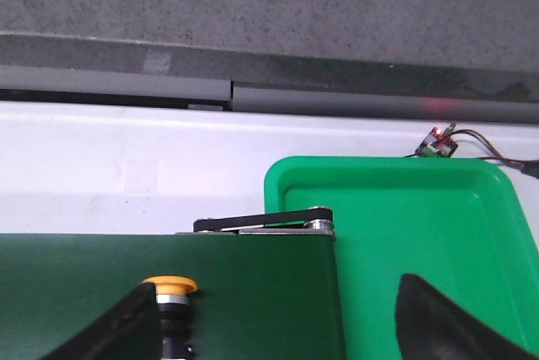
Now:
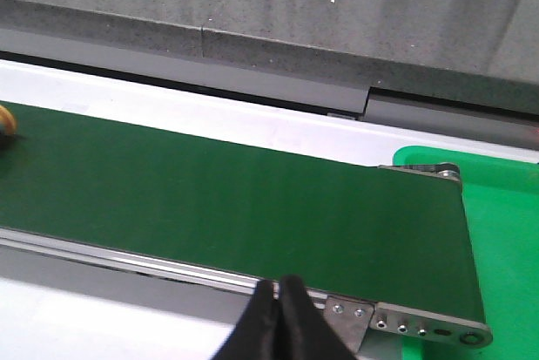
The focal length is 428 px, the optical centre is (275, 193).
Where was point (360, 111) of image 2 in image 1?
[227, 99]
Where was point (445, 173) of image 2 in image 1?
[317, 223]
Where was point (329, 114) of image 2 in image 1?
[190, 107]
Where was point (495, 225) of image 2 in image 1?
[377, 240]
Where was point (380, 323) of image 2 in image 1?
out of view
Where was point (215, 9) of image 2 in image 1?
out of view
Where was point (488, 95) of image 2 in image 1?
[366, 79]
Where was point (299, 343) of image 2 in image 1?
on the gripper
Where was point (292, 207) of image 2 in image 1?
hidden
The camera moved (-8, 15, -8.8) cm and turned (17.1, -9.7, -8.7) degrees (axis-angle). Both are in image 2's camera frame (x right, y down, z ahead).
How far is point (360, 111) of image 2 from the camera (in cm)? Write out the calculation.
Same point in image 1: (227, 99)
Lens distortion: small
Corrected for the turn = (227, 99) rotated by (-17.1, 9.7, 8.7) degrees = (305, 228)
Shift in y = 228 - 111 = 117 px
Pixels from centre = 228 - 193 = 35 px
Depth = (focal length * move down - pixels from centre * move ahead) / shift = (428 * 15 - 35 * (-8.8)) / 117 = (6420 - (-308)) / 117 = 6728 / 117 = 57.5 cm
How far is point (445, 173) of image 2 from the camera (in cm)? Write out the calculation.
Same point in image 1: (317, 223)
Lens distortion: small
Corrected for the turn = (317, 223) rotated by (-17.1, 9.7, 8.7) degrees = (382, 374)
Shift in y = 374 - 173 = 201 px
Pixels from centre = 374 - 193 = 181 px
Depth = (focal length * move down - pixels from centre * move ahead) / shift = (428 * 15 - 181 * (-8.8)) / 201 = (6420 - (-1592.8)) / 201 = 8012.8 / 201 = 39.9 cm
